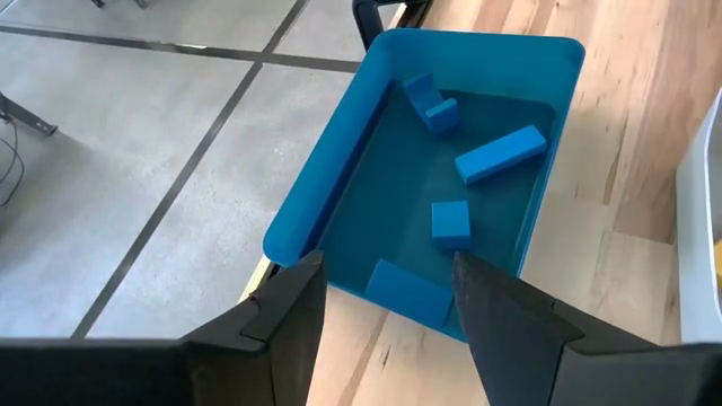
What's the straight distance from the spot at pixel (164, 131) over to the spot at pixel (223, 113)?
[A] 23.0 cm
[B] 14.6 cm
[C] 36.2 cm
C
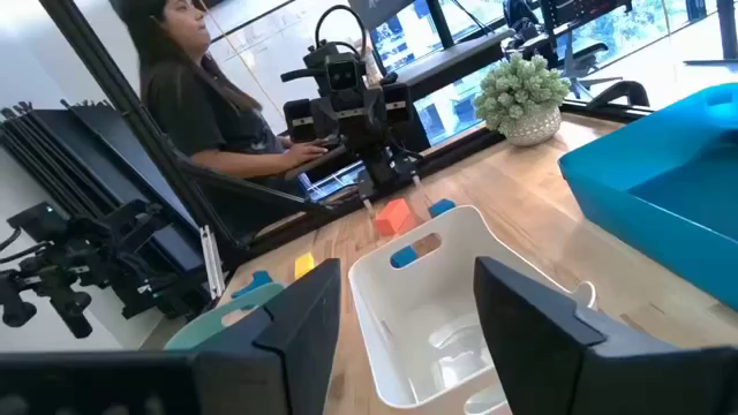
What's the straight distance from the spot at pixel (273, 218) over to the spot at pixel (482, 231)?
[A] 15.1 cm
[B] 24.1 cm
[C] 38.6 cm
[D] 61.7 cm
D
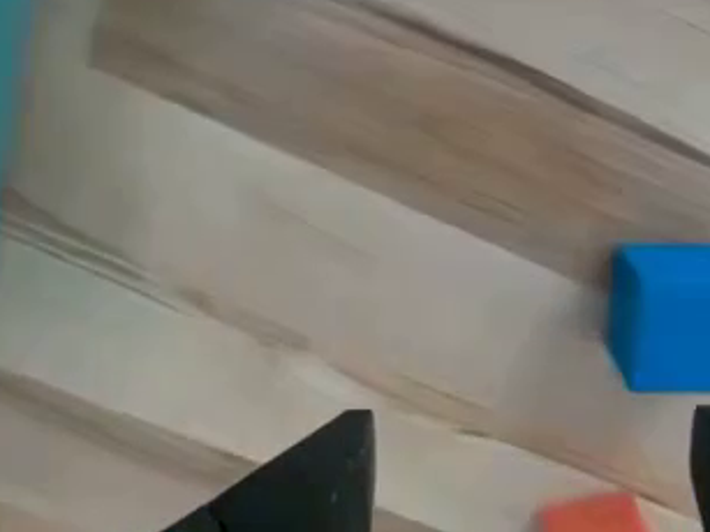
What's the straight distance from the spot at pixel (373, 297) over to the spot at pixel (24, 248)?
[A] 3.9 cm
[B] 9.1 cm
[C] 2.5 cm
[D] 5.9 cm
B
